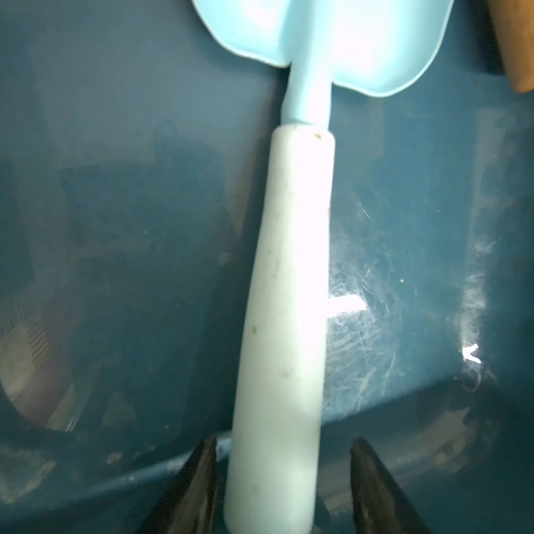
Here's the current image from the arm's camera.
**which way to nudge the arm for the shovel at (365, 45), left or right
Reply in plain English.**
To reach the shovel at (365, 45), the hand has to go right.

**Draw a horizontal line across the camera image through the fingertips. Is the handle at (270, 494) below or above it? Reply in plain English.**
In the camera image, the handle at (270, 494) is below the fingertips.

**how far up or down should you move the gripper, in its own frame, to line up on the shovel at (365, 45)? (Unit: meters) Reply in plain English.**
For the arm to point straight at the shovel at (365, 45), its up/down shift in gripper coordinates is 0.101 m up.

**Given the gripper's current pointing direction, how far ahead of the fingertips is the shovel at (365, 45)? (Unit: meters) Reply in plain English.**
Projected onto the approach axis, the distance from the fingertips to the shovel at (365, 45) comes to 0.044 m.

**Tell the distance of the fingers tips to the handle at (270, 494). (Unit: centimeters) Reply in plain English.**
The handle at (270, 494) is located 2.2 cm from the end effector's fingertips.

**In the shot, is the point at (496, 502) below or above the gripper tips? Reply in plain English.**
In the shot, the point at (496, 502) is below the gripper tips.

